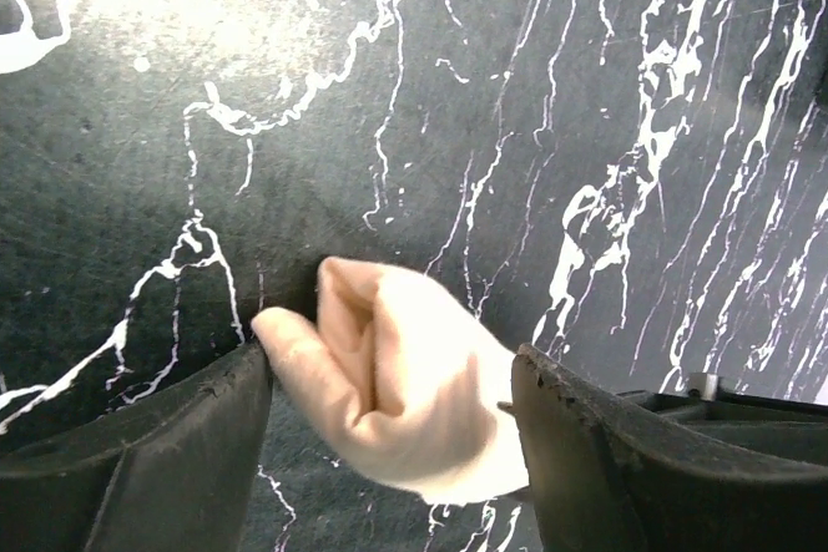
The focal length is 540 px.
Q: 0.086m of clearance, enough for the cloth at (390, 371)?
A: Yes.
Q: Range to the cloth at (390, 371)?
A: 13.2cm from the camera.
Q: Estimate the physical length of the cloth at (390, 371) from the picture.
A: My estimate is 8.1cm.
